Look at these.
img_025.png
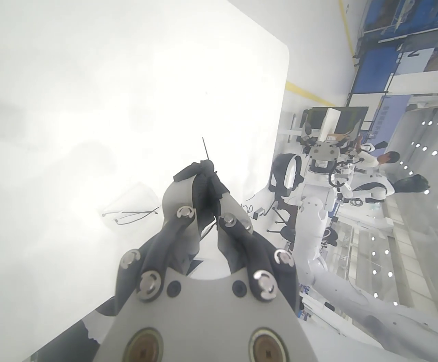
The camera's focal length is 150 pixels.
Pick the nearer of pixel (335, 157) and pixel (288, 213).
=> pixel (335, 157)
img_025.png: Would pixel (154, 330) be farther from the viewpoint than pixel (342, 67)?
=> nope
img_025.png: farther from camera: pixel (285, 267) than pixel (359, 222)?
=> nope
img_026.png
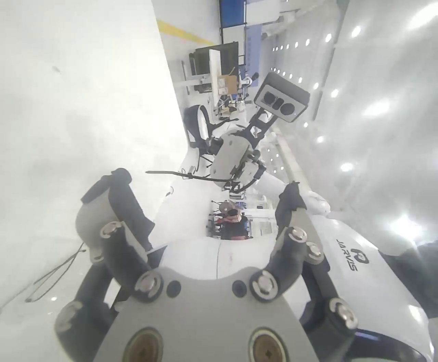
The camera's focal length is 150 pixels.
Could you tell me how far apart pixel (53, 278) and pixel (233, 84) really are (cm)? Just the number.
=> 252.4
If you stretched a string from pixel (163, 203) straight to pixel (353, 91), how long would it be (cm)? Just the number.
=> 550.1
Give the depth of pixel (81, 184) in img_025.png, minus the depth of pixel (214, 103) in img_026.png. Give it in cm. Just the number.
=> -180.3
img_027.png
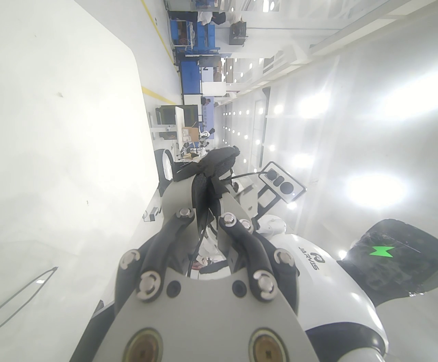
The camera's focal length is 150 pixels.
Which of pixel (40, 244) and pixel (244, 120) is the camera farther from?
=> pixel (244, 120)
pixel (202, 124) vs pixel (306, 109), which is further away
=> pixel (202, 124)
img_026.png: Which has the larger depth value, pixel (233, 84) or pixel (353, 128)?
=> pixel (353, 128)
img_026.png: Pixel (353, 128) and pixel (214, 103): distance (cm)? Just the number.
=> 428.9
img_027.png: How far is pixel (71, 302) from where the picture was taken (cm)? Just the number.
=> 27.1
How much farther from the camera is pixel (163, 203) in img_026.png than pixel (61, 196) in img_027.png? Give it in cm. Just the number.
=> 159.8
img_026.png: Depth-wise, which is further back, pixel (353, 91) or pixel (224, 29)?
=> pixel (224, 29)
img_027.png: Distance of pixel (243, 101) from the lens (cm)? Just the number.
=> 663.0
